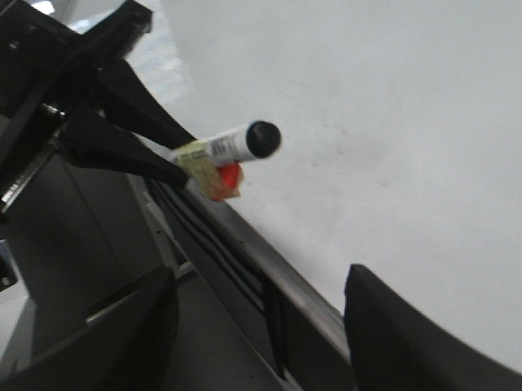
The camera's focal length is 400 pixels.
- Determine whether the whiteboard near (367, 123) is within 0.39 meters of the end-effector fingertips. Write 1 for yes and 0 for no.
- 1
